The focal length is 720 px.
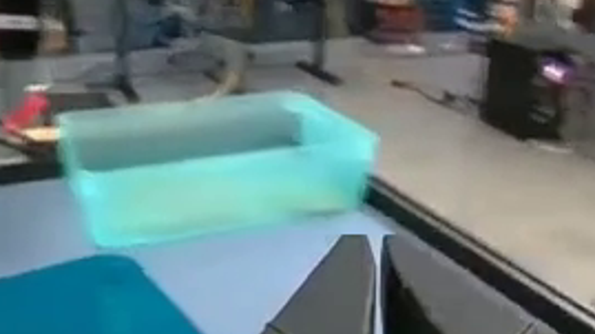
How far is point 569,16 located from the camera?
3.803 meters

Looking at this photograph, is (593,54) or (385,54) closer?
(593,54)

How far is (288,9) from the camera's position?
4.905 m

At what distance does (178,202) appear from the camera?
57.7 centimetres

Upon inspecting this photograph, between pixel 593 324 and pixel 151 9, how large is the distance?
4.436 metres

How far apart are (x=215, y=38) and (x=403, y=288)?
189.51 inches

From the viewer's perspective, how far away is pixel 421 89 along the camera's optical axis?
4424 millimetres

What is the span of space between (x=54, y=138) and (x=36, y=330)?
365mm

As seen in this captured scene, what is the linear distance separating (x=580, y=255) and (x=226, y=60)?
2.909 meters

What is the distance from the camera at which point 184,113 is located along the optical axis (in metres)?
0.752

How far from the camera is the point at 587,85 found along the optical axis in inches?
149.02

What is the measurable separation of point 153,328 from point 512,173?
116.38 inches

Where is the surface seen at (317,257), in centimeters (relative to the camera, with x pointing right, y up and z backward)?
(1.5, -6.7, -53.6)

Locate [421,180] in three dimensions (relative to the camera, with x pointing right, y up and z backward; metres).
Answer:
(0.529, -0.055, -3.061)

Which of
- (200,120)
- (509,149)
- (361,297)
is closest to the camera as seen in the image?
(361,297)

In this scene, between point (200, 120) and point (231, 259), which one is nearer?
point (231, 259)

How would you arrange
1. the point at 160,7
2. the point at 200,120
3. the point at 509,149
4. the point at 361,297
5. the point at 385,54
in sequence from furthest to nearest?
the point at 385,54
the point at 160,7
the point at 509,149
the point at 200,120
the point at 361,297

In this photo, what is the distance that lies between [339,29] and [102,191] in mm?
4666

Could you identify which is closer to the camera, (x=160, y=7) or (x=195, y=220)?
(x=195, y=220)

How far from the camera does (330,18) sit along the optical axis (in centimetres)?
504.4

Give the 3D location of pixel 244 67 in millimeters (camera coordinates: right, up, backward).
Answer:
(-342, 652, -4714)

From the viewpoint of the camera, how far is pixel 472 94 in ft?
14.265

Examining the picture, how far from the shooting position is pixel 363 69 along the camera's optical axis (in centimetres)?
484.7
